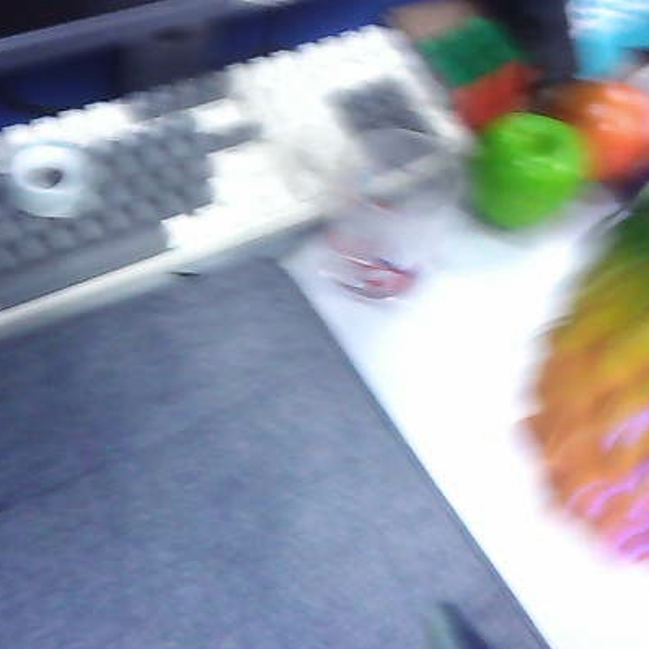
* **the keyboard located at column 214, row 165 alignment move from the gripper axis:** left: 1.1 cm and down: 7.6 cm
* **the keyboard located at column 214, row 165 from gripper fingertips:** 43.3 cm
